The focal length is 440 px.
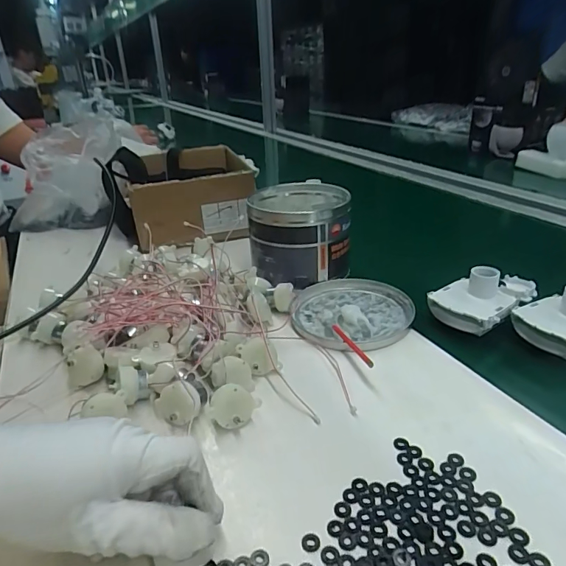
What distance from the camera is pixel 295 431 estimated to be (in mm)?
334

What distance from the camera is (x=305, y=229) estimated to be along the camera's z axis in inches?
19.28

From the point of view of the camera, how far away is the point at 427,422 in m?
0.338

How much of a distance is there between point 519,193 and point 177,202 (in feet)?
2.145

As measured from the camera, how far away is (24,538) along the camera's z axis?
0.211m

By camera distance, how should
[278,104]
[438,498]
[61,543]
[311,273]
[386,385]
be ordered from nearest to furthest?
1. [61,543]
2. [438,498]
3. [386,385]
4. [311,273]
5. [278,104]

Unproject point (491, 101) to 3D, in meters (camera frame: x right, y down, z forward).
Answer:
(0.533, -0.465, 1.123)

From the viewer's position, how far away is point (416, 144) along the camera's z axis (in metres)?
1.760

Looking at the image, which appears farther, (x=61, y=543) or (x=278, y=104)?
(x=278, y=104)

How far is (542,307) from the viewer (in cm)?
42.6

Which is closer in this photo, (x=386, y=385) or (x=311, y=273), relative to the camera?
(x=386, y=385)

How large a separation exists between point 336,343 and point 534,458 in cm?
18.4

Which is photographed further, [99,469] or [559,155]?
[559,155]

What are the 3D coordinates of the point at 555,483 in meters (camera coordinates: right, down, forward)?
(0.174, 0.129, 0.281)

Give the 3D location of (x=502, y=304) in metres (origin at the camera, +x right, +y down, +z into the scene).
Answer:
(0.216, 0.021, 0.433)

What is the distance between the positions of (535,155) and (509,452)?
0.932 metres

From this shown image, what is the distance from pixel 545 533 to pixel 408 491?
0.077m

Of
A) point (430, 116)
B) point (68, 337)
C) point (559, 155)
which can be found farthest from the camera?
point (430, 116)

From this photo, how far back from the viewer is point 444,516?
267 millimetres

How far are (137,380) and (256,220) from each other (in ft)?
0.758

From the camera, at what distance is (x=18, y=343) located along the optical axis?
46.0 centimetres

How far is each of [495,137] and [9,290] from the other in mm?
1142

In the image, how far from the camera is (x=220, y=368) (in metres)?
0.356
